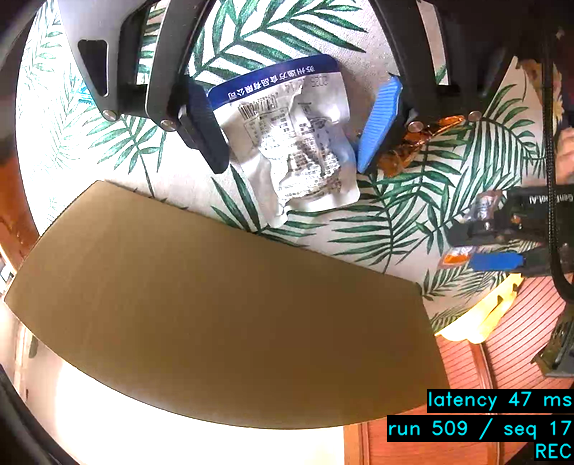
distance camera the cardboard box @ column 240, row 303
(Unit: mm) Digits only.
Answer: 105
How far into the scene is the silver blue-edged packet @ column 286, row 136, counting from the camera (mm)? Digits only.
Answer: 96
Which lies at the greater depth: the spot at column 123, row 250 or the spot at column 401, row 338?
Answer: spot at column 401, row 338
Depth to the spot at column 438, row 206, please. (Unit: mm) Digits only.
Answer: 138
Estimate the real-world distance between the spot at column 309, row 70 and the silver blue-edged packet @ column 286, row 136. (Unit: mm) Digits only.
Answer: 34
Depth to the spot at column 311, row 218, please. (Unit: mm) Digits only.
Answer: 146
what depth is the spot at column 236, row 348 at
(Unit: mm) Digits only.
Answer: 86
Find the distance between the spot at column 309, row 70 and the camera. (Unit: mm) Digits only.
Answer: 84
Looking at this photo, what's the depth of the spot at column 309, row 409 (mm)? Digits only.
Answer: 73
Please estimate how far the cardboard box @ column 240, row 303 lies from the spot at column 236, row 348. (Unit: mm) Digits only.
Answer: 25
